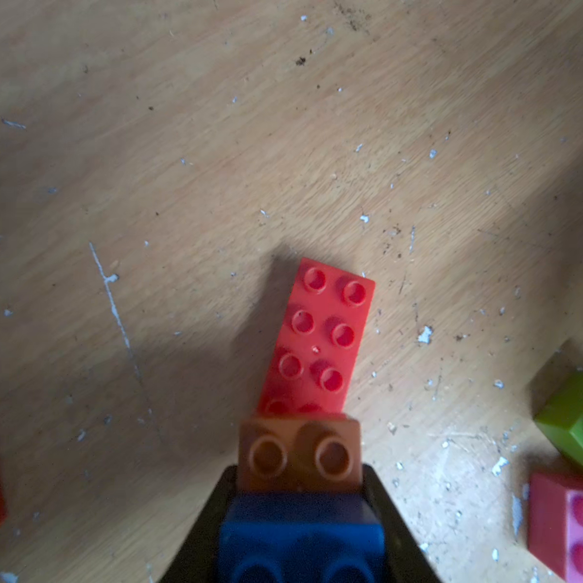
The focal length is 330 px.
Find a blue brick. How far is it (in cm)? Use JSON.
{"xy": [292, 537], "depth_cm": 6.5}
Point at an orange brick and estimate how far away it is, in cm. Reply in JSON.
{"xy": [299, 454], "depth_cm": 8.2}
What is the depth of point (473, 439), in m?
0.146
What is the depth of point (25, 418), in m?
0.131
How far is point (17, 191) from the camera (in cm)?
14.2
